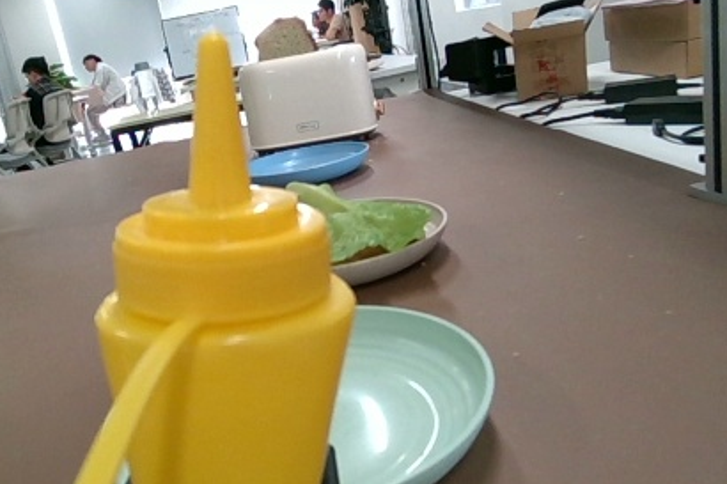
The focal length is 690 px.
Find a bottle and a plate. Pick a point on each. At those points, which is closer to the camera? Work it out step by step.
Bottle: at (226, 257), depth ~ 10.0 cm
Plate: at (415, 387), depth ~ 36.2 cm
Comparison: 10.0 < 36.2
Closer: bottle
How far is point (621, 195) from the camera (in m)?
0.639
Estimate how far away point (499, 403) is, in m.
0.351
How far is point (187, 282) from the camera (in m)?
0.101
